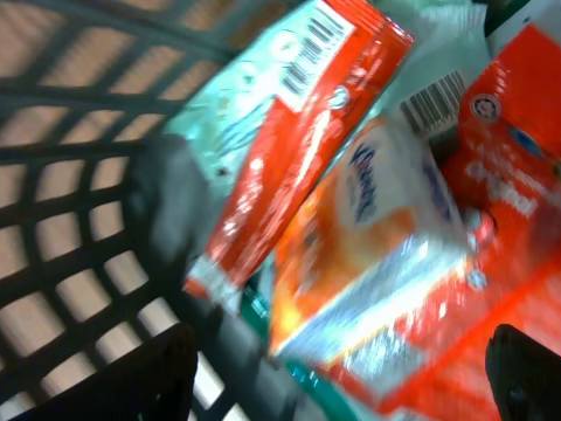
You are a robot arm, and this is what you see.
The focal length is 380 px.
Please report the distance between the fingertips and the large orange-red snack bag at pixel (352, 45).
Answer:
About 0.087 metres.
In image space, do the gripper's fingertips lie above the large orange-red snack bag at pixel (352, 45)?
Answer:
No.
